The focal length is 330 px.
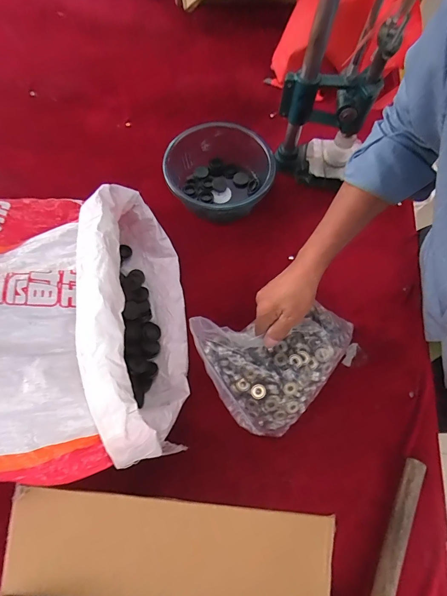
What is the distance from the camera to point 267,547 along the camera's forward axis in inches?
14.14

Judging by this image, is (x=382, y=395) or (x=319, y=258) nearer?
(x=319, y=258)

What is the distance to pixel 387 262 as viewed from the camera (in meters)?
0.653

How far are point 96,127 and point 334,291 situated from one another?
26.47 inches

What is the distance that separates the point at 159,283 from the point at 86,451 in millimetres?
325

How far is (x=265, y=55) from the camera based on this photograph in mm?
926

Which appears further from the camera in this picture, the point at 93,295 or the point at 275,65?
the point at 275,65

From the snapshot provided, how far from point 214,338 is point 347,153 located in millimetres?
493

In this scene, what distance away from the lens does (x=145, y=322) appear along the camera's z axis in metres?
0.572

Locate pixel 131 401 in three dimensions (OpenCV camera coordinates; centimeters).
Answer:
(-10.4, 11.7, 36.8)

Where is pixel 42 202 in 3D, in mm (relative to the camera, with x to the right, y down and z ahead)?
(-315, -167, 567)

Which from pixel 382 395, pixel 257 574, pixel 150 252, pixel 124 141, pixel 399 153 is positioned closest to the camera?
pixel 257 574

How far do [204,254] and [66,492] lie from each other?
43.9cm

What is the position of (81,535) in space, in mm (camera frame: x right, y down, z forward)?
(-162, 271, 373)

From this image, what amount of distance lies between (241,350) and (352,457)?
0.257 meters

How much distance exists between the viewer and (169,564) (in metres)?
0.364

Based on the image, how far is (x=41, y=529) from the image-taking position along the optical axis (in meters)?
0.369

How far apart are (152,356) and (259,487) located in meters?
0.274

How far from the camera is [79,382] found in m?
0.382

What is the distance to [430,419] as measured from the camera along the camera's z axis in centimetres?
54.4

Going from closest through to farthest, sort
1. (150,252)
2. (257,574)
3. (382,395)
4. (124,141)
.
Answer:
(257,574), (382,395), (150,252), (124,141)

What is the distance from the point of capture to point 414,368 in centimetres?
57.4

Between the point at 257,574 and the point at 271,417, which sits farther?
the point at 271,417
